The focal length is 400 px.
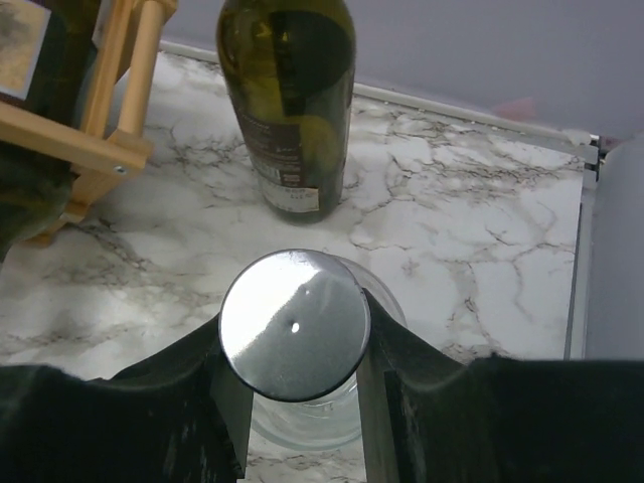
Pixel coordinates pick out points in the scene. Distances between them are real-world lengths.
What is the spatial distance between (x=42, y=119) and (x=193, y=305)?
0.200m

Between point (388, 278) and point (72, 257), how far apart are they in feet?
0.950

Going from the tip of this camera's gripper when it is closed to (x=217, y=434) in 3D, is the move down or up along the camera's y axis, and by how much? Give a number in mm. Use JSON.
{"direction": "down", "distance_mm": 20}

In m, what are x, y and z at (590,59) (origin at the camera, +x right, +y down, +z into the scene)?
(0.224, -0.156, 0.330)

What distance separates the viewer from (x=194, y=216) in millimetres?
371

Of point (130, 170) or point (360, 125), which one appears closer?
point (130, 170)

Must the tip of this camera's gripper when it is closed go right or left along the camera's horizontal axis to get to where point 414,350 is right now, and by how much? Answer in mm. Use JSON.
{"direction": "right", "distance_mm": 25}

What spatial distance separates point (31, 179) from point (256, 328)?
0.626 ft

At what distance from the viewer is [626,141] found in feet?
1.310

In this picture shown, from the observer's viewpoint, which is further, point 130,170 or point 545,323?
point 545,323

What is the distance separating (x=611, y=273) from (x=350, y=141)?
26.9 cm

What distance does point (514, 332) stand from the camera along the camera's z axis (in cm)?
33.9

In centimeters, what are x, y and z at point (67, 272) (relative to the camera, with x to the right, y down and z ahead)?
(-23.4, 2.5, 35.5)

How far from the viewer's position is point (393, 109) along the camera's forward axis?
40.9 cm

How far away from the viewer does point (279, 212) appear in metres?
0.349

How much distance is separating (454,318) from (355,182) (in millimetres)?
154

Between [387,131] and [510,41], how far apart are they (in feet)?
0.426

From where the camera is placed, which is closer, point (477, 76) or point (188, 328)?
point (188, 328)

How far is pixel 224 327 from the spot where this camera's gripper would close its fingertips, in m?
0.064

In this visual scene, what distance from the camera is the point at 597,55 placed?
1.063 ft

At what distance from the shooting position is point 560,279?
35.3 cm

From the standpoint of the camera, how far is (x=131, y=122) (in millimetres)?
215

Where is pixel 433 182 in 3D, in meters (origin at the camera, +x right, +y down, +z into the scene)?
(0.105, -0.060, 0.382)

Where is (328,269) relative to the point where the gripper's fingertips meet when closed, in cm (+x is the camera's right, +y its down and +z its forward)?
(0.7, -1.4, -6.1)

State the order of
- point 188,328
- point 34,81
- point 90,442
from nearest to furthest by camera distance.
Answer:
point 90,442
point 34,81
point 188,328

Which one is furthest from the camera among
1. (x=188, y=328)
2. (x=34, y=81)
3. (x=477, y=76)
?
(x=477, y=76)

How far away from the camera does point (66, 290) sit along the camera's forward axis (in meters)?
0.350
